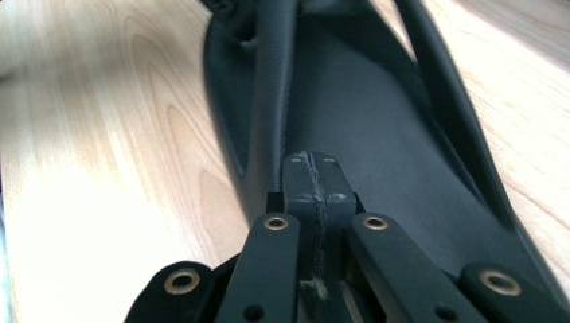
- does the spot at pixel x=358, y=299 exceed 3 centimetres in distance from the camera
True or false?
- true
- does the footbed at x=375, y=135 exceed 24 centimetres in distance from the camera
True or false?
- false
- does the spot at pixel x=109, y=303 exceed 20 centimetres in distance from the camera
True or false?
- false
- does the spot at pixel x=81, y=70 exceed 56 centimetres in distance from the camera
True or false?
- false
